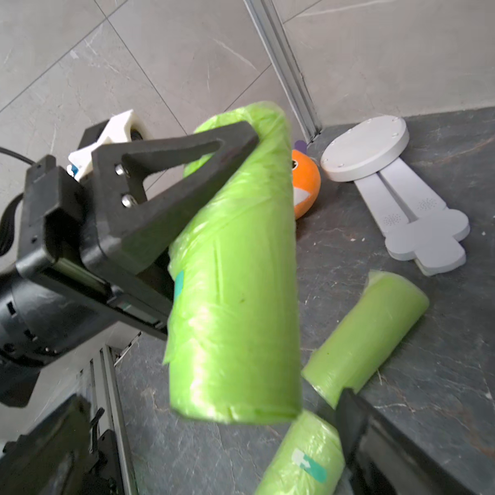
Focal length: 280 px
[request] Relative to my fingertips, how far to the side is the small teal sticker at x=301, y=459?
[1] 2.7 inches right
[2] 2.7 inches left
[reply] 1
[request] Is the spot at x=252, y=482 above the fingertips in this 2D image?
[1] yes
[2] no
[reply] 2
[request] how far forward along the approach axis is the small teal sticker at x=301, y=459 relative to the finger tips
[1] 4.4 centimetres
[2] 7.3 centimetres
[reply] 2
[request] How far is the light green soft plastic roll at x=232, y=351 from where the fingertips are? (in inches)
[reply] 0.8 inches
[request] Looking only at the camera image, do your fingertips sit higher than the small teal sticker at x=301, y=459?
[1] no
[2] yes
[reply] 2
